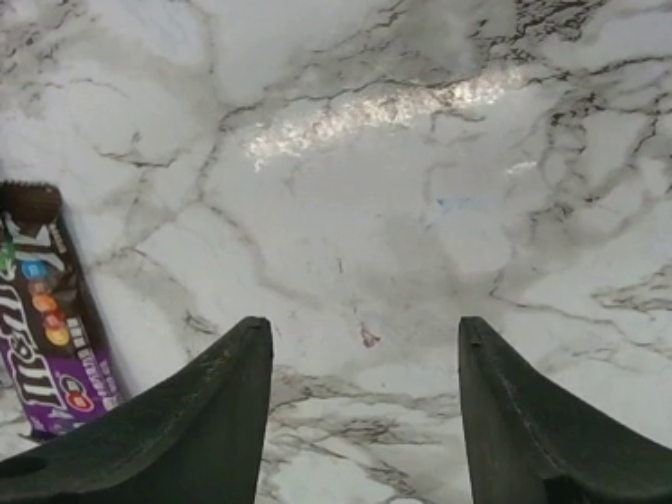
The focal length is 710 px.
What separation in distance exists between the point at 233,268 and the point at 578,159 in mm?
125

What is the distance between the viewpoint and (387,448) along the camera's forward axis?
0.28 metres

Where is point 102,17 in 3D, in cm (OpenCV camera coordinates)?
(-6.9, -6.9, 21.3)

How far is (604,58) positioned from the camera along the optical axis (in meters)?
0.17

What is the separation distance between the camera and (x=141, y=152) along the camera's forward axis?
0.24 metres

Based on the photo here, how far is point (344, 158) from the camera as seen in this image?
0.695ft

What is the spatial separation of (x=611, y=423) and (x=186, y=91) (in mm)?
169

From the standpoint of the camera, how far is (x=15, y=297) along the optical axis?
0.28 metres

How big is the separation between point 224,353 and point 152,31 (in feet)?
0.41

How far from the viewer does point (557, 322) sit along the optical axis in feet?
0.72

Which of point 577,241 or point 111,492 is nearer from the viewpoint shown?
point 111,492

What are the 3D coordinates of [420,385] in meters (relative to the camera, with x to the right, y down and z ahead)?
(0.031, 0.048, 0.256)

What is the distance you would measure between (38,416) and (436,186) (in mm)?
220

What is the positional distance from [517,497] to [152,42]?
0.575 feet

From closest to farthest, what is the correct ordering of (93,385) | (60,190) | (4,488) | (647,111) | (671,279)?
(4,488) < (647,111) < (671,279) < (60,190) < (93,385)

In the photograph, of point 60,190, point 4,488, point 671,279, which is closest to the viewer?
point 4,488

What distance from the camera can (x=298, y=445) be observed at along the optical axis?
0.30 m

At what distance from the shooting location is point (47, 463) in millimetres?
78

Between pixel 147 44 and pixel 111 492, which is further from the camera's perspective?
pixel 147 44

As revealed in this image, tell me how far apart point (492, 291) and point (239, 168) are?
8.9 cm

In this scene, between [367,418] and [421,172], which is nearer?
[421,172]

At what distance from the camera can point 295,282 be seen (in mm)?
247

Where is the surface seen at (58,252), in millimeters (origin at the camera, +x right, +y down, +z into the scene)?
(-101, 0, 268)
